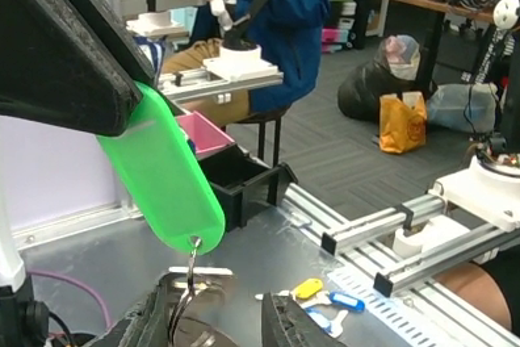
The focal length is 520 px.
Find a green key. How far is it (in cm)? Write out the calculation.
Position in the image: (152, 158)
Edges: (130, 118), (206, 251)
Span in pixels = √((206 - 130)² + (251 - 118)²) = 153 px
True span ≈ 3.9 cm
Depth = focal length × true span / span in pixels = 520 × 3.9 / 153 = 13.3 cm
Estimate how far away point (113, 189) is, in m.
0.87
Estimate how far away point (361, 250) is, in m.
0.79
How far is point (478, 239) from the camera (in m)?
0.78
